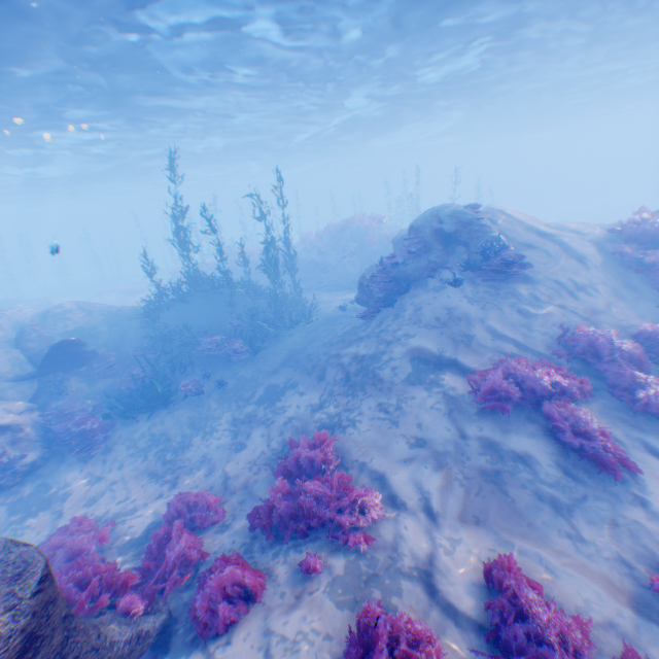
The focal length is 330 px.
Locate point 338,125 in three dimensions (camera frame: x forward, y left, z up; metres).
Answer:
(31.12, -0.83, 19.31)

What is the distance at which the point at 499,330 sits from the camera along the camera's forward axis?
9461 mm

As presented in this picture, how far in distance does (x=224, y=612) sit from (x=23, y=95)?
23.9 metres

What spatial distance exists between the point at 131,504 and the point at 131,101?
2133 cm

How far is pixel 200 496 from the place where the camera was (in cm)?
783

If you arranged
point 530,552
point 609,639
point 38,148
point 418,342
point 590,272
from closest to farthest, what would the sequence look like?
point 609,639 < point 530,552 < point 418,342 < point 590,272 < point 38,148

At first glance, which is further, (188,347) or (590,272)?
(188,347)

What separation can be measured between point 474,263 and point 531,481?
7.14 m

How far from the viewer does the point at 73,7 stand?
10969 mm

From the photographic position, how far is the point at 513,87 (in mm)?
27328

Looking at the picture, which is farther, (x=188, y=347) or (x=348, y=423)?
(x=188, y=347)

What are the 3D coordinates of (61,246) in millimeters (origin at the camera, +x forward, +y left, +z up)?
(9477, 7715, 2384)

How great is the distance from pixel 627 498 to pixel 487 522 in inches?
97.1

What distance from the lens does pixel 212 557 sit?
629 centimetres

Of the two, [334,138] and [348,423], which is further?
[334,138]

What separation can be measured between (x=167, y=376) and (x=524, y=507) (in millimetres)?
13209

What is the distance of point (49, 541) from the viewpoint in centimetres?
747

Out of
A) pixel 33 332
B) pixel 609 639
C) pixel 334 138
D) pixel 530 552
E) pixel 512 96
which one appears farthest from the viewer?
pixel 334 138

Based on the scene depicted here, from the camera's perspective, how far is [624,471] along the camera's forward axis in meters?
6.12

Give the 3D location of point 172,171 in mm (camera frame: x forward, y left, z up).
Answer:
(15773, 7517, 7566)

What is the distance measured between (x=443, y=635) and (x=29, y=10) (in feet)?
63.5

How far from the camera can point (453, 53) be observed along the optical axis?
19.0 m

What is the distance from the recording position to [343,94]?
23.0 metres
